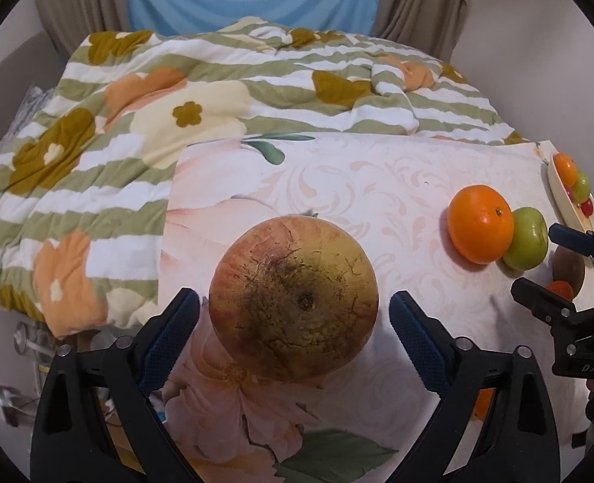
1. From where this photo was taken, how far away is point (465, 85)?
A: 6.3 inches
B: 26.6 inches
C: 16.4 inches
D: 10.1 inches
B
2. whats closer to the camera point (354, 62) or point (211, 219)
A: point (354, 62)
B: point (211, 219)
B
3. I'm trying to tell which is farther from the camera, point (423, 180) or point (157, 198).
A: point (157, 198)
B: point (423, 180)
A
